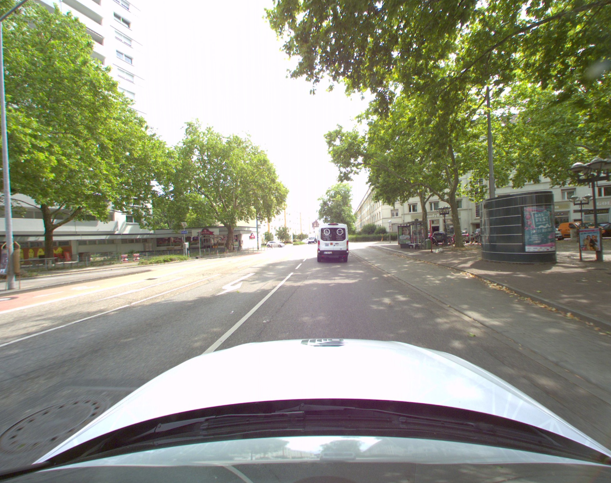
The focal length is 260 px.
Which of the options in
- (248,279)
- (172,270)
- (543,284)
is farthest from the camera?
(172,270)

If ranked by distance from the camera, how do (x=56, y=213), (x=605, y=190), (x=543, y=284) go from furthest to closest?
(x=605, y=190), (x=56, y=213), (x=543, y=284)

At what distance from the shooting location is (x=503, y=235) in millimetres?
10359

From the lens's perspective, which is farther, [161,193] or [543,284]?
[161,193]

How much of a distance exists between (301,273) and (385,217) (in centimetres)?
4849

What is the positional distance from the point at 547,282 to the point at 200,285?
10.7 m

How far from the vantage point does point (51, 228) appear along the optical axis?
2901 centimetres

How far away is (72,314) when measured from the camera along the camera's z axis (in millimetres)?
6439

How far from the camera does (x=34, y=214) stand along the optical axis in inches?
1314

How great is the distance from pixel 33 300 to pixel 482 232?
56.9 feet

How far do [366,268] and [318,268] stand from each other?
2.48 metres

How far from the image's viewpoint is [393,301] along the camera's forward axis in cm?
632

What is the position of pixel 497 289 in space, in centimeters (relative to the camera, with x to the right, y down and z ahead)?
(530, 131, 695)

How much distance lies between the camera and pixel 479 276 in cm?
881

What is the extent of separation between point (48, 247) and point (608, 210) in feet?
226

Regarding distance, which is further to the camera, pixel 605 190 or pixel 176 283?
pixel 605 190

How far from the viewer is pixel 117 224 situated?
130 feet

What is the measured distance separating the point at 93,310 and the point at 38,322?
96cm

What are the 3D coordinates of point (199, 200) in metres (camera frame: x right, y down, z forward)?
(-11.97, -4.65, 30.49)

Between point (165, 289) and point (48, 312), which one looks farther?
point (165, 289)

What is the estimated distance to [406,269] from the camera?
38.1ft

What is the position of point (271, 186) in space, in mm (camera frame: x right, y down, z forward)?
(-4226, -6935, 33578)

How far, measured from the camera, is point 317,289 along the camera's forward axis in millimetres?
8163
